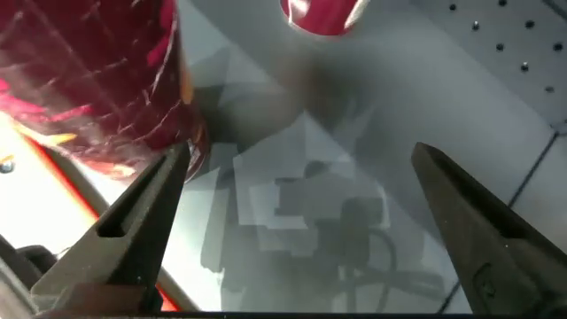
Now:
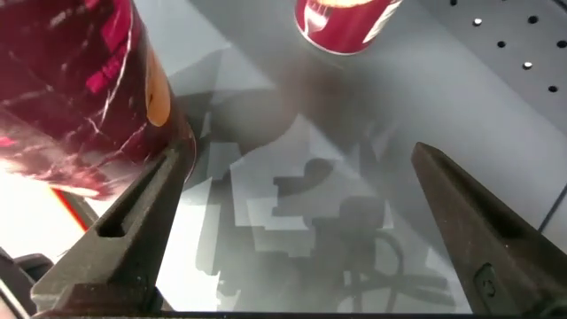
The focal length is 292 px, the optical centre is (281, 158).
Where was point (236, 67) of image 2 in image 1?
[242, 61]
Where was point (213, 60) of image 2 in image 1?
[220, 55]
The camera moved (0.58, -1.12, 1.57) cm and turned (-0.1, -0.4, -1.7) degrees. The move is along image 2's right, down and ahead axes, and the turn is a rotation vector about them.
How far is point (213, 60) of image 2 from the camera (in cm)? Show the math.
Same point in image 1: (220, 55)
Lens distortion: small
Without the rotation = (220, 55) rotated by (0.1, 0.4, 1.7) degrees = (225, 53)
Parallax in x = 225 - 213 = 12 px
Pixels from centre = 225 - 281 = -56 px
Depth = (focal length * move right - pixels from centre * move ahead) / parallax = (292 * 0.58 - (-56) * 1.57) / 12 = (169.36 - (-87.92)) / 12 = 257.28 / 12 = 21.4 cm
